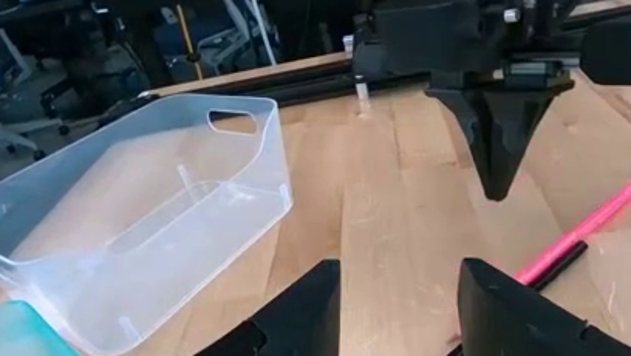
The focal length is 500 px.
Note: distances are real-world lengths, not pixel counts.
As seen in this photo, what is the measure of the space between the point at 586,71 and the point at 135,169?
1.212 ft

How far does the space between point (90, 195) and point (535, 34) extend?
35.6 centimetres

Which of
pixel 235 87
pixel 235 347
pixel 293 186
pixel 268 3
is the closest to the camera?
pixel 235 347

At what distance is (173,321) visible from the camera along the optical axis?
0.32 m

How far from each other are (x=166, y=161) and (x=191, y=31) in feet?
6.59

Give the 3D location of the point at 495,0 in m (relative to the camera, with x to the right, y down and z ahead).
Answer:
(0.081, -0.080, 0.221)

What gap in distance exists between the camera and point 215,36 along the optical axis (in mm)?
2634

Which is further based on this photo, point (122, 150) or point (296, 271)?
point (122, 150)

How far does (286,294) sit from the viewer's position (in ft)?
0.28

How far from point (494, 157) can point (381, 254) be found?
3.69 inches

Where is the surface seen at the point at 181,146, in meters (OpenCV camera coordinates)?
(-0.121, -0.029, 0.469)

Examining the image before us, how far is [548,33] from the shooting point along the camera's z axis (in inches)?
9.89

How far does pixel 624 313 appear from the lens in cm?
23.3

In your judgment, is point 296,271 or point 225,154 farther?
point 225,154

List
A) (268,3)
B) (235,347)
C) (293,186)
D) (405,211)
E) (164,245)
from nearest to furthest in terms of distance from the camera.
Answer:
(235,347)
(164,245)
(405,211)
(293,186)
(268,3)

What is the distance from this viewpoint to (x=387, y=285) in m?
0.29

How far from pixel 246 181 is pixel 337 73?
0.29 meters

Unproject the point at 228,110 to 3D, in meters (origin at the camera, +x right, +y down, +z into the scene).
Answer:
(-0.070, -0.054, 0.414)

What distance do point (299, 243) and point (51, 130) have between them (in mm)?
3752

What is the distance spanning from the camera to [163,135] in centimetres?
46.0

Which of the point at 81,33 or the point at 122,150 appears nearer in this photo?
the point at 122,150

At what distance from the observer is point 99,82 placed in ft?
11.89

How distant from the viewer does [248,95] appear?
0.62m
